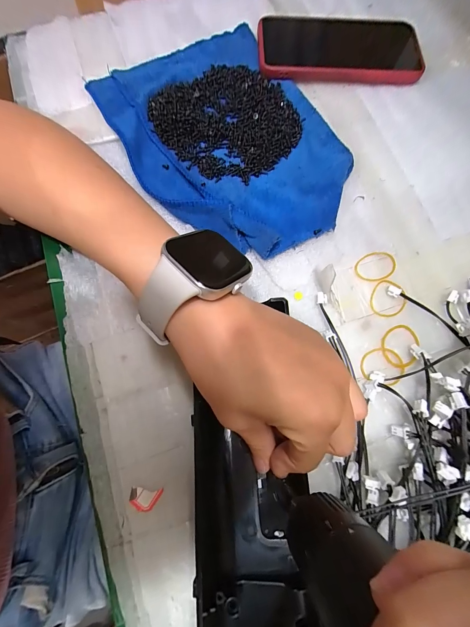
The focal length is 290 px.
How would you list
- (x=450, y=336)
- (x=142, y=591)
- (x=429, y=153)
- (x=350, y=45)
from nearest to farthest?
(x=142, y=591) → (x=450, y=336) → (x=429, y=153) → (x=350, y=45)

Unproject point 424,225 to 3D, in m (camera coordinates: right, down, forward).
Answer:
(0.164, -0.076, 0.247)

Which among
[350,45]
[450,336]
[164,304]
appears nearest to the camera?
[164,304]

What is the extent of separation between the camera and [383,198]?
0.253 meters

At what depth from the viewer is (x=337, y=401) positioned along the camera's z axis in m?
0.131

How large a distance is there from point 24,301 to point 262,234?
55.7cm

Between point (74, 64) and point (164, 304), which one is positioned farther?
point (74, 64)

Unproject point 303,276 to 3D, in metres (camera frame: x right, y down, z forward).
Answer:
(0.056, -0.030, 0.233)

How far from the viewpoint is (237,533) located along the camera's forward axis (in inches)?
7.38

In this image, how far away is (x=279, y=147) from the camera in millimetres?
253

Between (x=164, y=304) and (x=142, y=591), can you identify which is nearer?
(x=164, y=304)

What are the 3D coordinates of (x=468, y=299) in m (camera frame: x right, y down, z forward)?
(0.179, -0.011, 0.219)

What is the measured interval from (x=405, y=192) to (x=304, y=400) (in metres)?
0.229

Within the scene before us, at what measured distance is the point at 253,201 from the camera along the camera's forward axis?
245 mm

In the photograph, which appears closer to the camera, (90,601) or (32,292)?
(90,601)

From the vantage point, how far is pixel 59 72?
0.949 ft

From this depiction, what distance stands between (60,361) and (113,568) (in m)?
0.272

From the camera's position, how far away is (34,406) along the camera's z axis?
314mm

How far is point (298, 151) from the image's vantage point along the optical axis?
259 millimetres

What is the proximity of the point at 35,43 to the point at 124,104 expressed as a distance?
0.140 m

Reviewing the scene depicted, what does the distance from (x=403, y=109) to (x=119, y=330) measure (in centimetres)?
33.1

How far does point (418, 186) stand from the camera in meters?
0.255

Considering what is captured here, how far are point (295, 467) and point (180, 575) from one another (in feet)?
0.354
